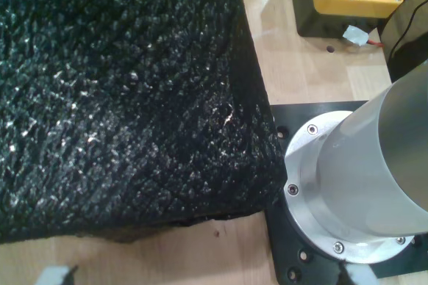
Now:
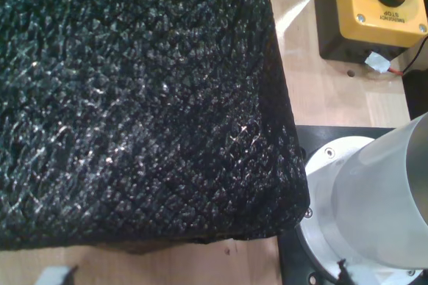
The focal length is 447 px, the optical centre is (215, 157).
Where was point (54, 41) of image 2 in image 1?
[20, 38]
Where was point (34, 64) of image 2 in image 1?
[1, 62]
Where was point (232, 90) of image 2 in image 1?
[202, 73]
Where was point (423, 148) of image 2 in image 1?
[394, 114]
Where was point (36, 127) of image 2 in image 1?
[7, 124]
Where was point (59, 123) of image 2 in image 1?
[30, 118]
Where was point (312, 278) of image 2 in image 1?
[302, 253]
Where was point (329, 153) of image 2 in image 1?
[312, 129]
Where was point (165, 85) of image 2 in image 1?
[133, 73]
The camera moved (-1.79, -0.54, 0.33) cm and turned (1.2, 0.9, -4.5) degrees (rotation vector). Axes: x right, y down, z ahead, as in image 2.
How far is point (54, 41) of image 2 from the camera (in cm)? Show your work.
Match in image 1: (20, 38)
Lens distortion: small
Without the rotation = (20, 38) rotated by (-1.2, -0.9, 4.5) degrees = (22, 32)
Parallax in x = 22 - 54 = -32 px
Pixels from centre = 22 - 215 = -193 px
Depth = (focal length × move right - pixels from centre × move ahead) / parallax = (447 × (-1.79) - (-193) × 0.33) / (-32) = (-800.13 - (-63.69)) / (-32) = -736.44 / (-32) = 23.0 cm
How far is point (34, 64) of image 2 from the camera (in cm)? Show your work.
Match in image 1: (1, 62)
Lens distortion: small
Without the rotation = (1, 62) rotated by (-1.2, -0.9, 4.5) degrees = (1, 54)
Parallax in x = 1 - 34 = -33 px
Pixels from centre = 1 - 215 = -214 px
Depth = (focal length × move right - pixels from centre × move ahead) / parallax = (447 × (-1.79) - (-214) × 0.33) / (-33) = (-800.13 - (-70.62)) / (-33) = -729.51 / (-33) = 22.1 cm
